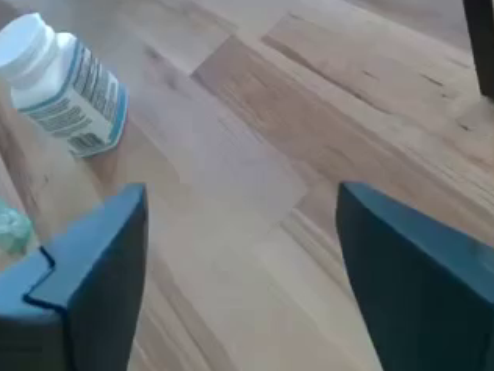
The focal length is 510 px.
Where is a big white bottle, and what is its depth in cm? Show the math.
Pixel: (69, 93)
Edges: (3, 29), (116, 143)
Apparent span = sqrt((116 - 3)**2 + (143 - 29)**2) = 161 px
Real span ~ 9.3 cm
Depth = focal length * real span / apparent span = 510 * 9.3 / 161 = 29.5 cm
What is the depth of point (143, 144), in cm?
30.4
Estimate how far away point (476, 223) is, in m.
0.194
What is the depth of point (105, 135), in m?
0.307
